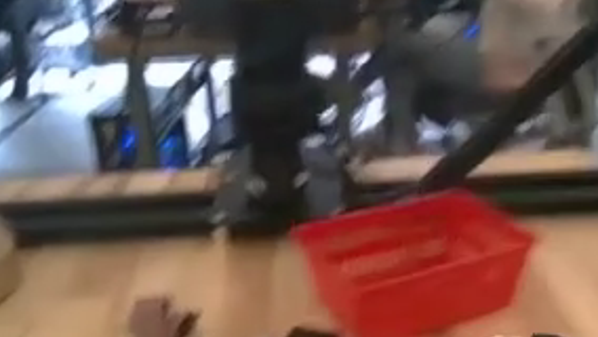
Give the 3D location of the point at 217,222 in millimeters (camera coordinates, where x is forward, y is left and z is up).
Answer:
(635, 74, -51)

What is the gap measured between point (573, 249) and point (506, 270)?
0.140 m

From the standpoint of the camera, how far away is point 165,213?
67.2 cm

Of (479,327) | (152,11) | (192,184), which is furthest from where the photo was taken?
(192,184)

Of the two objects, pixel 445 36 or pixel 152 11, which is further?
pixel 445 36

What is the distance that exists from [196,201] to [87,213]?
0.106 m

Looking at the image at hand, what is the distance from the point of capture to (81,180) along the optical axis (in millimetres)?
823

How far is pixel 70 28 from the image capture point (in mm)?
4322

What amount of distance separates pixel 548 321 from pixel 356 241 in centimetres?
15.9

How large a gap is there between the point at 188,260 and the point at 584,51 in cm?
39.5

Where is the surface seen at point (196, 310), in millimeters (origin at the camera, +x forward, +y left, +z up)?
(485, 72, -102)

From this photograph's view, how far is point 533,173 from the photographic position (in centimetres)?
70.6

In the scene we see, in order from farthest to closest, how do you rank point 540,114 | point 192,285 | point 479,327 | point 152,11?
point 540,114 → point 192,285 → point 479,327 → point 152,11

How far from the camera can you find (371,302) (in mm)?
444

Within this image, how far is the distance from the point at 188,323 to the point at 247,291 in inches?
3.24

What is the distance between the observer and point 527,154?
0.790 meters

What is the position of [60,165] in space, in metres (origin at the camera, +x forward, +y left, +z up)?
(3.256, 1.096, 0.005)

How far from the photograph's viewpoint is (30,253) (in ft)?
2.118

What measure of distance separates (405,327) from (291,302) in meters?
0.104

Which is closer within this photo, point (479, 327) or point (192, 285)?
point (479, 327)

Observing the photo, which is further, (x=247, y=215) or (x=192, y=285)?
(x=247, y=215)

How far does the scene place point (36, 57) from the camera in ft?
13.927

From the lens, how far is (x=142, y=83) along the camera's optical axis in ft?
6.631
